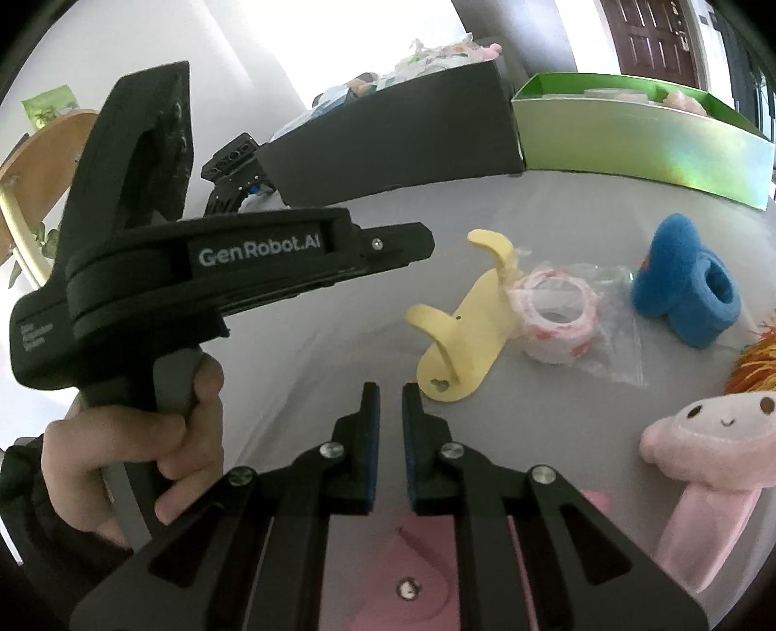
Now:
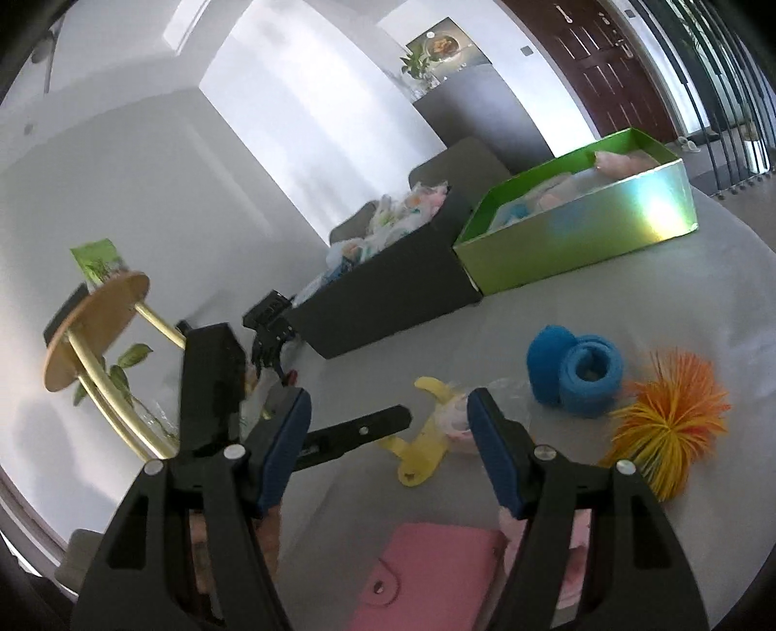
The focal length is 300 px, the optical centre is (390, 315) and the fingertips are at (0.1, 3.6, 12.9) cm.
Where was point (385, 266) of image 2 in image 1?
[414, 96]
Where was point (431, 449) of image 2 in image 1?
[479, 344]
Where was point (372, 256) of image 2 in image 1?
[396, 84]
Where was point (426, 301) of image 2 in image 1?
[451, 155]
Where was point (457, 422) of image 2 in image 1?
[548, 307]
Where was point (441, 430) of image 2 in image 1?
[517, 315]
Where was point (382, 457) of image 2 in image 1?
[385, 346]
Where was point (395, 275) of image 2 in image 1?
[422, 111]
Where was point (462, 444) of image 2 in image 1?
[553, 345]
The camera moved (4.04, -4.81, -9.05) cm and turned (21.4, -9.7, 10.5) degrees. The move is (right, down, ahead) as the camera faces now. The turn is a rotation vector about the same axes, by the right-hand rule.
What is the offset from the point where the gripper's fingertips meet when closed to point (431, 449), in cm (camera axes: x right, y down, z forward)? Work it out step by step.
Match in image 1: (479, 344)
Lens distortion: small
With the camera's turn undone = (479, 344) rotated by (-21.4, 9.7, -10.5) degrees = (568, 448)
Parallax in x = 568 − 431 = 137 px
Pixels from centre = 568 − 390 = 178 px
Depth = (focal length × move right − pixels from centre × move ahead) ÷ parallax = (300 × 4.04 − 178 × (-9.05)) ÷ 137 = (1212 − (-1610.9)) ÷ 137 = 2822.9 ÷ 137 = 20.6 cm
Right of the camera ≈ 3.1 cm
Down from the camera ≈ 9.9 cm
Offset = (right, down, depth) − fingertips = (3.1, 9.9, 20.6) − (0.1, 3.6, 12.9) = (3.0, 6.3, 7.7) cm
Would closing now pinch that exact spot? no
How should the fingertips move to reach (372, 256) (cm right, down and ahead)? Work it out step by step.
Match in image 1: (396, 84)
Lens distortion: too large to triangulate
Depth by eye ≈ 36.0 cm
Right of the camera ≈ -2.2 cm
Down from the camera ≈ -7.3 cm
Offset = (right, down, depth) − fingertips = (-2.2, -7.3, 36.0) − (0.1, 3.6, 12.9) = (-2.3, -10.9, 23.1) cm
Would closing now pinch that exact spot? no
